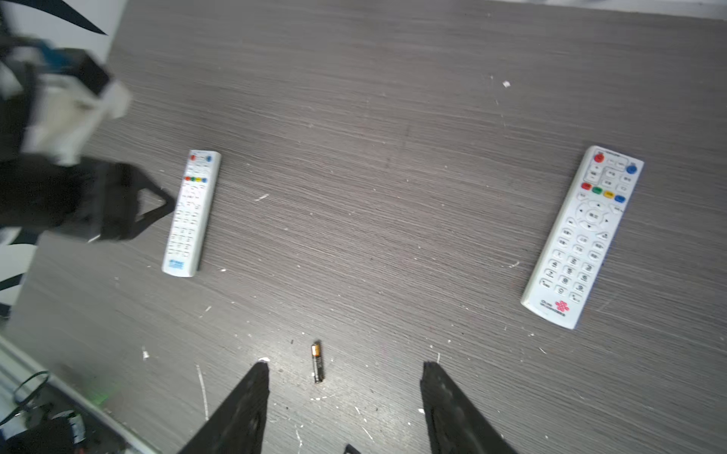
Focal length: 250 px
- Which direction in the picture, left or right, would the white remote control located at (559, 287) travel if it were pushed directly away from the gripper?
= right
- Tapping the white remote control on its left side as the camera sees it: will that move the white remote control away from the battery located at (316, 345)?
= yes
